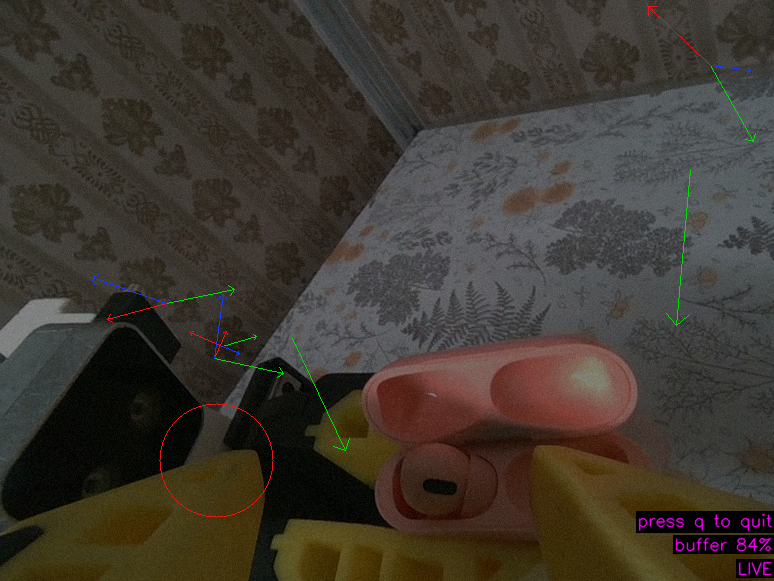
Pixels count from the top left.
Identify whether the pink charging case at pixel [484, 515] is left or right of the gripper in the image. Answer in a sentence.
In this image, the pink charging case at pixel [484, 515] sits on the gripper's right.

